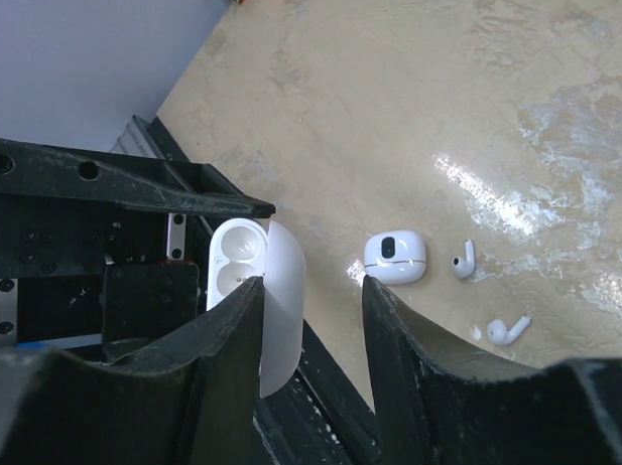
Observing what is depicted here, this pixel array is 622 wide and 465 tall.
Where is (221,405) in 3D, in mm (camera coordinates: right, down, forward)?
(-18, 34, 78)

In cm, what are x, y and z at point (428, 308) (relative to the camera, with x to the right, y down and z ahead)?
(9.7, 6.2, 32.2)

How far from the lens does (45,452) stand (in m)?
0.034

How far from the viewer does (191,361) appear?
0.223 feet

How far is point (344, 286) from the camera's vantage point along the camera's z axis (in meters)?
0.372

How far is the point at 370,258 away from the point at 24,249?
0.241m

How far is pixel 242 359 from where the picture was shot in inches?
3.86

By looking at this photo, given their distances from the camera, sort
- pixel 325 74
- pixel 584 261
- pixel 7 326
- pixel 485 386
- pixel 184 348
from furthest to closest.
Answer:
1. pixel 325 74
2. pixel 584 261
3. pixel 7 326
4. pixel 184 348
5. pixel 485 386

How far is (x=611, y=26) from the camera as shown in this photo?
0.298 m

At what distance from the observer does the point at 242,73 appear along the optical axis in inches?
21.64

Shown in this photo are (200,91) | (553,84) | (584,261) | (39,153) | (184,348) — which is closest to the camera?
(184,348)

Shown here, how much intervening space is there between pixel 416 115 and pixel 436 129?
0.027 m

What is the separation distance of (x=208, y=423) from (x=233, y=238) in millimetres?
94

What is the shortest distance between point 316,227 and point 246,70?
0.896ft

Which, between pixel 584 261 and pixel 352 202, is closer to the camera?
pixel 584 261

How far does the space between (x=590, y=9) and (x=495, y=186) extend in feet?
0.520

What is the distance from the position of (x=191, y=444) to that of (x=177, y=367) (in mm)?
13

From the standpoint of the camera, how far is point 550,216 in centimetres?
28.8

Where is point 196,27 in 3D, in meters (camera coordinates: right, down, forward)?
(-0.187, -0.334, 0.647)

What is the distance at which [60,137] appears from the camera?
64.2 centimetres

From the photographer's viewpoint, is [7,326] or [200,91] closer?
[7,326]

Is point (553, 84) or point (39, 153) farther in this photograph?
point (553, 84)

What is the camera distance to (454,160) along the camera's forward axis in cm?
34.3
